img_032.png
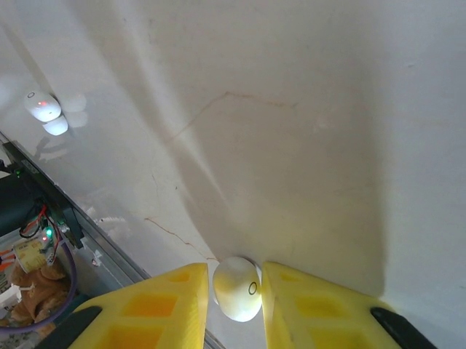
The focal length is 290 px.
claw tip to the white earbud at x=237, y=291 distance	0.2 inches
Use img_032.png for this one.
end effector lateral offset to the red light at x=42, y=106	left by 4.2 inches
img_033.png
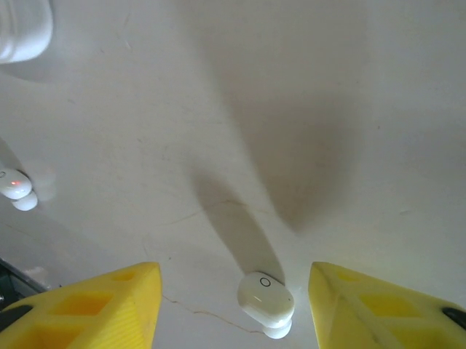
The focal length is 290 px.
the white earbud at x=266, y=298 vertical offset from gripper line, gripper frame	down by 0.6 inches
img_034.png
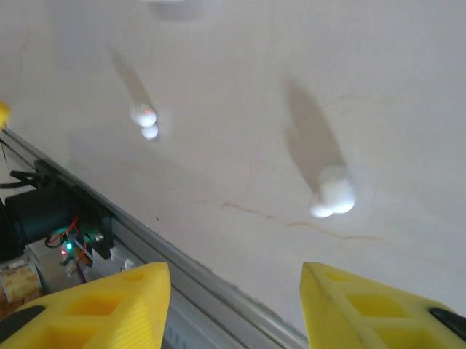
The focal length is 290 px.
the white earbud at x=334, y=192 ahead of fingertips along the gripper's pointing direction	1.9 inches
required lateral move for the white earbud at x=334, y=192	right
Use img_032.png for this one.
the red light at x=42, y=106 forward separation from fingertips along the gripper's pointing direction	3.4 inches
